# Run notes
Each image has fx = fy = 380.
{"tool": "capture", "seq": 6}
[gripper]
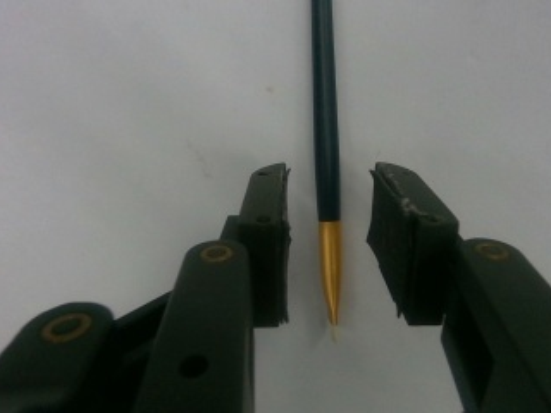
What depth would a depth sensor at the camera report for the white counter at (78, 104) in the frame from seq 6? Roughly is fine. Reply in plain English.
Roughly 0.13 meters from the viewpoint.

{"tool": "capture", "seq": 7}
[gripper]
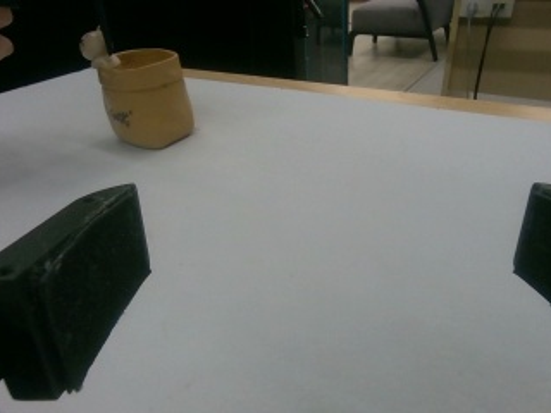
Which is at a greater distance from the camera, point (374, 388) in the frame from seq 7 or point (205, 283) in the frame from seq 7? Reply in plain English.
Point (205, 283) in the frame from seq 7.

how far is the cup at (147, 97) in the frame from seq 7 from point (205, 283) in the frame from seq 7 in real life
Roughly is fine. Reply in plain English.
Just about 0.20 meters.

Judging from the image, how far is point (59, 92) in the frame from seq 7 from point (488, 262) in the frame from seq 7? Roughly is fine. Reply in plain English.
My estimate is 0.61 meters.

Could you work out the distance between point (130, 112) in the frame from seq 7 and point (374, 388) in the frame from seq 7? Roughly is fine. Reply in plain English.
Around 0.31 meters.

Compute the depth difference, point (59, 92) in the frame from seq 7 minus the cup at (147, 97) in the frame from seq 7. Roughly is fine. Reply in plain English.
Looks like 0.23 meters.

